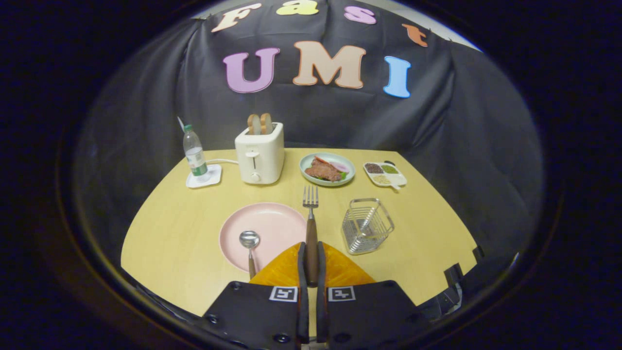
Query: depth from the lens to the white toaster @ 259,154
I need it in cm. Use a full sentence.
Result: In this image, the depth of the white toaster @ 259,154 is roughly 41 cm.
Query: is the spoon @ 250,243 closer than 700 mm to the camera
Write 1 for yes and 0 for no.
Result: 1
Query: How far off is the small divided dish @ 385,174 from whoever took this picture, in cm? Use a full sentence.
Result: The small divided dish @ 385,174 lies at roughly 59 cm from the camera.
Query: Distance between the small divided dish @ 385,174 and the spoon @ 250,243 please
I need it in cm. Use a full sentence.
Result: The direct distance between the small divided dish @ 385,174 and the spoon @ 250,243 works out to 54 cm.
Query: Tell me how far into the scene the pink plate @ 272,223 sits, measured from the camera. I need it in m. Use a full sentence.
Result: The pink plate @ 272,223 has a depth from the camera of 0.36 m.
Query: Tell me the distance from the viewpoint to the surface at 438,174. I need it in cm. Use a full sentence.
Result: Relative to the camera, the surface at 438,174 sits at a depth of 81 cm.
